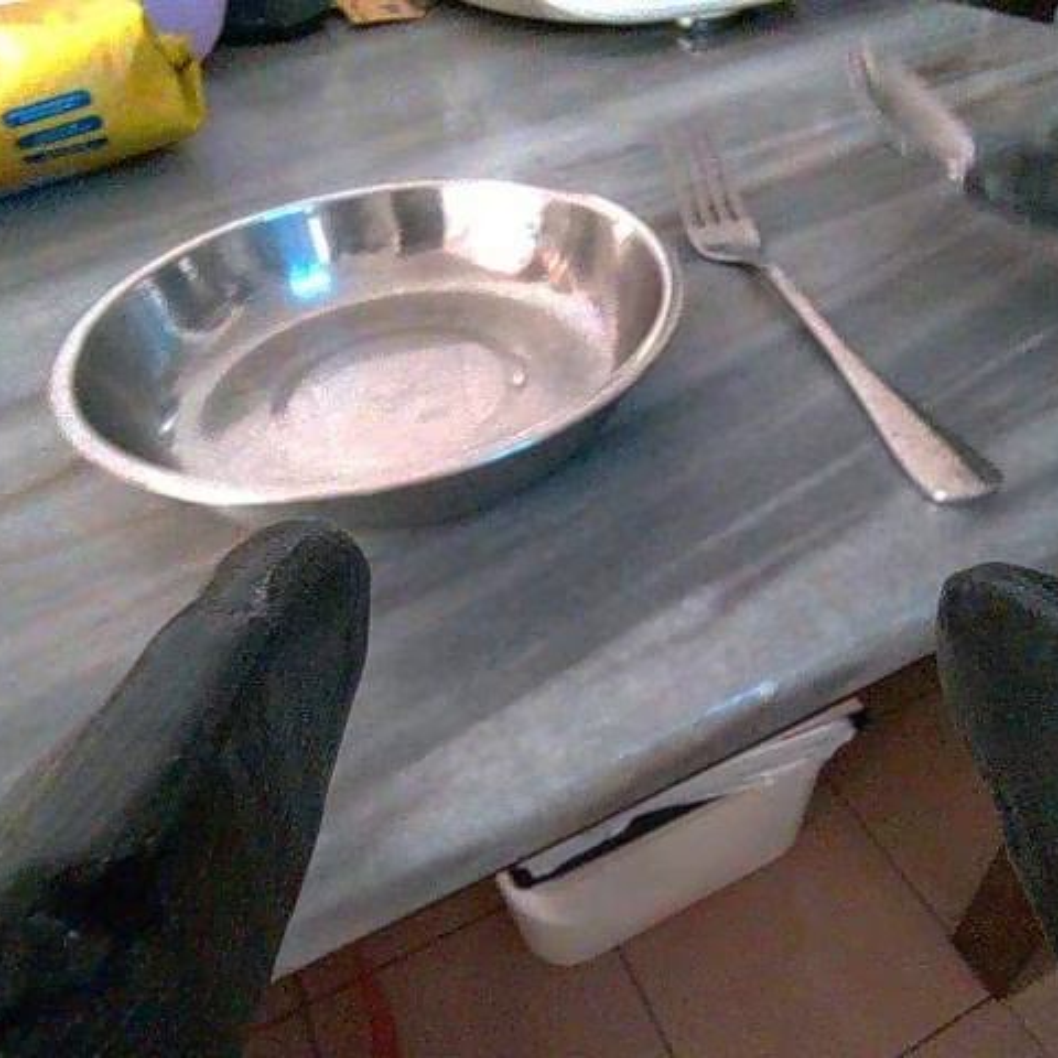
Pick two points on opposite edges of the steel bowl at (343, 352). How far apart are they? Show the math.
Real size ≈ 15.0 cm
Edge pixels: (60, 352), (657, 352)
Apparent size = 657 - 60 = 597 px
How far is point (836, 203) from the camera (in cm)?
31.9
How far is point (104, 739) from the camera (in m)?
0.06
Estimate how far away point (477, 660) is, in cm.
18.5
